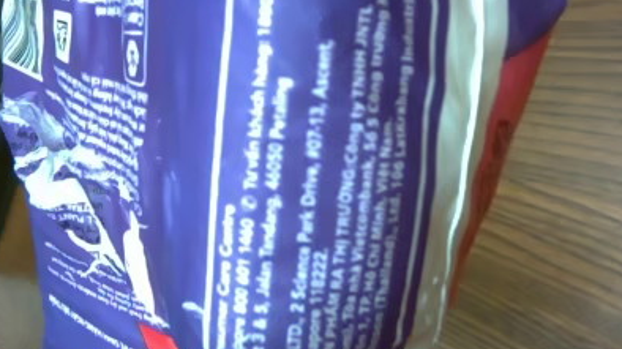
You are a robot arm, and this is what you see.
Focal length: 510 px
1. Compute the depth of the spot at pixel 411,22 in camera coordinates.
The camera is 5.6 cm from the spot at pixel 411,22.
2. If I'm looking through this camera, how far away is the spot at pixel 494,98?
Approximately 6.7 cm.
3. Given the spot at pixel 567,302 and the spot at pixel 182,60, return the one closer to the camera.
That's the spot at pixel 182,60.
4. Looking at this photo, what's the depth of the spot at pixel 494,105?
It's about 6.8 cm away.
